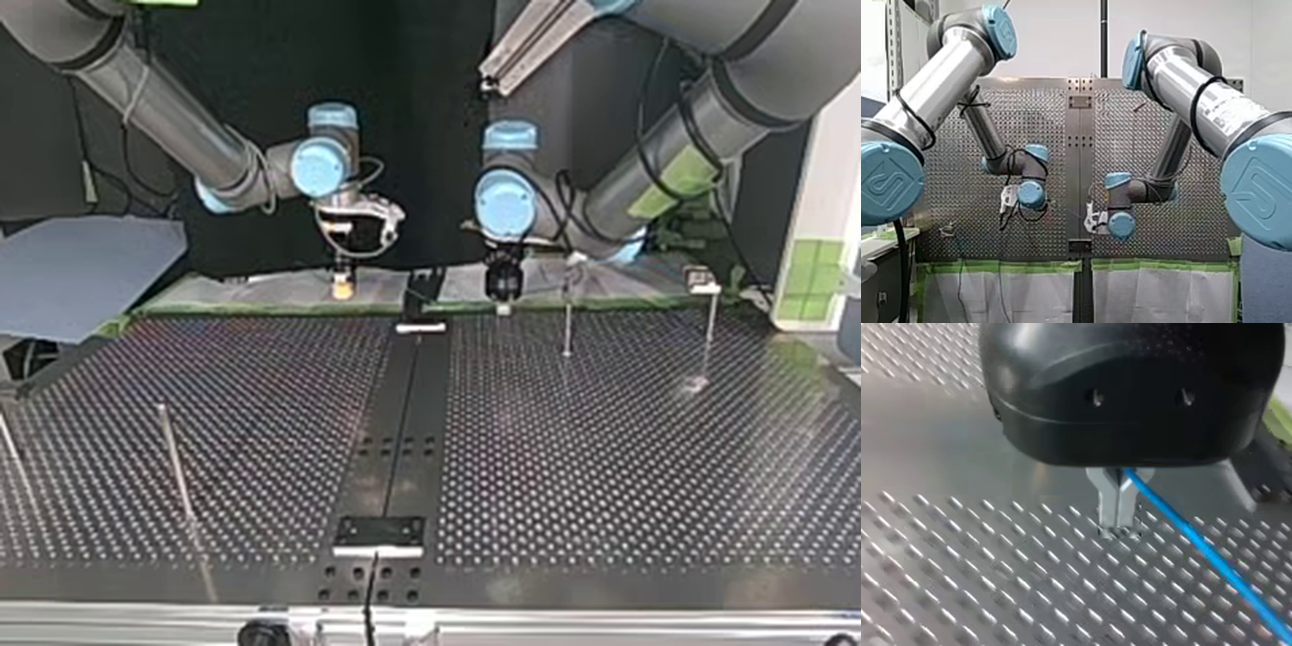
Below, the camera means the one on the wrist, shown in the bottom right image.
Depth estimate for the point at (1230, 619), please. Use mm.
Around 255 mm.
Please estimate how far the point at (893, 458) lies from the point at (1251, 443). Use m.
I'd say 0.326 m.
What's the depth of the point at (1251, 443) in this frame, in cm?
Somewhere near 41.0 cm.
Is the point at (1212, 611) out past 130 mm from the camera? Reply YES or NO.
YES.
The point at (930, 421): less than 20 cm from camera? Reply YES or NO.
NO.
